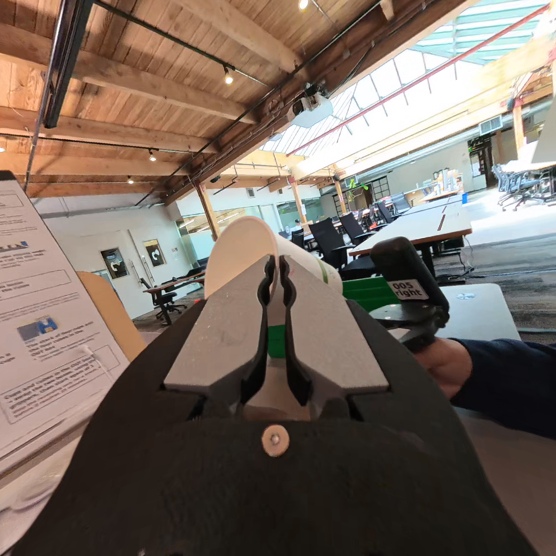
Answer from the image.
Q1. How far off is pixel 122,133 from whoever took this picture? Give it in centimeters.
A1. around 381.8 cm

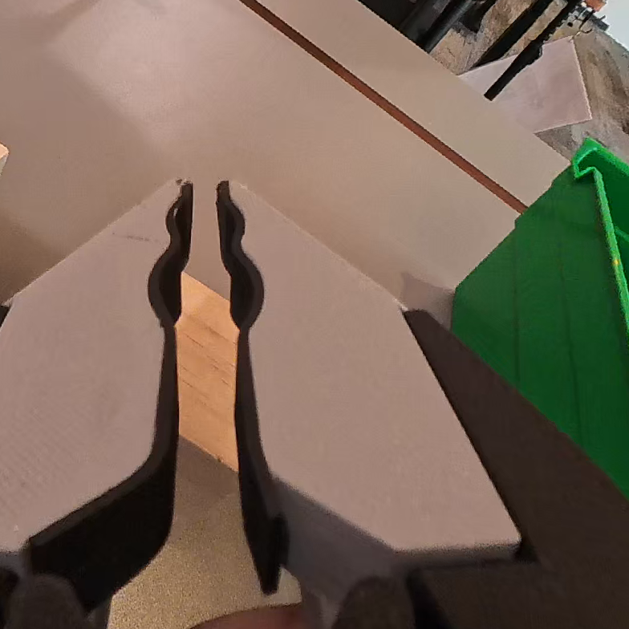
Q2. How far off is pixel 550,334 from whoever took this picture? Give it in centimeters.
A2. around 25.7 cm

